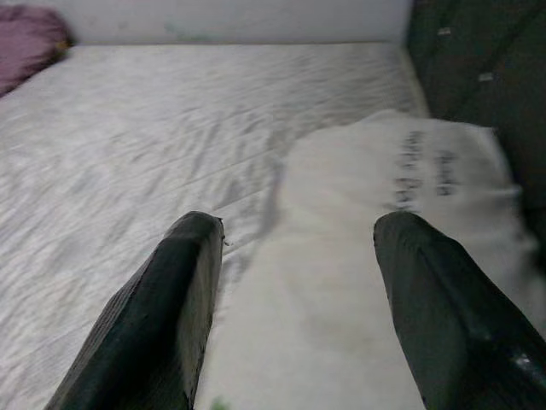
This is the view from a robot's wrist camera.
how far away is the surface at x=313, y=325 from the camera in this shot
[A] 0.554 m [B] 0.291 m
[B] 0.291 m
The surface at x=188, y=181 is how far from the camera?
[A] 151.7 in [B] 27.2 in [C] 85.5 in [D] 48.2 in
[B] 27.2 in
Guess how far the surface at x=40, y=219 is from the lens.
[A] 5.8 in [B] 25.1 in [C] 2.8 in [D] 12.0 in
[B] 25.1 in
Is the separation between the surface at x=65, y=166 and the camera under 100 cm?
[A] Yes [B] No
[A] Yes
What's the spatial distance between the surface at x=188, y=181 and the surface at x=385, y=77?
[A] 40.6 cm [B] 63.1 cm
[B] 63.1 cm
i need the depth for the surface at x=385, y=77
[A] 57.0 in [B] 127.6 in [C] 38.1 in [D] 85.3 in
[C] 38.1 in
